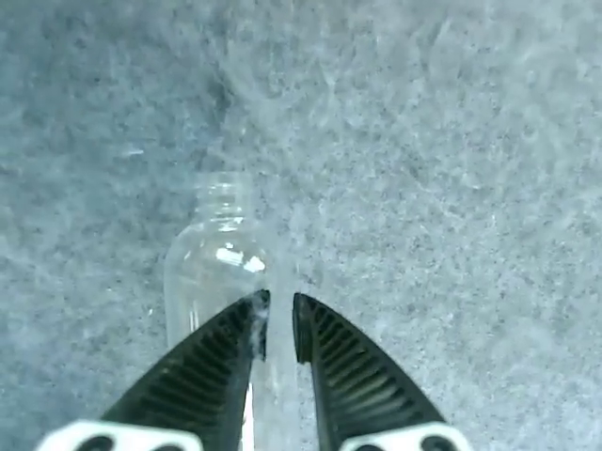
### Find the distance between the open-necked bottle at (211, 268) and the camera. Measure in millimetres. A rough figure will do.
154 millimetres

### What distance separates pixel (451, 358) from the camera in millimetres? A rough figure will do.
180 millimetres

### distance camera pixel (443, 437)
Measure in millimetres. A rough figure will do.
75 millimetres

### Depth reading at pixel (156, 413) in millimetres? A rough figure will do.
79 millimetres

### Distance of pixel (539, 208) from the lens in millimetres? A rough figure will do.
178 millimetres

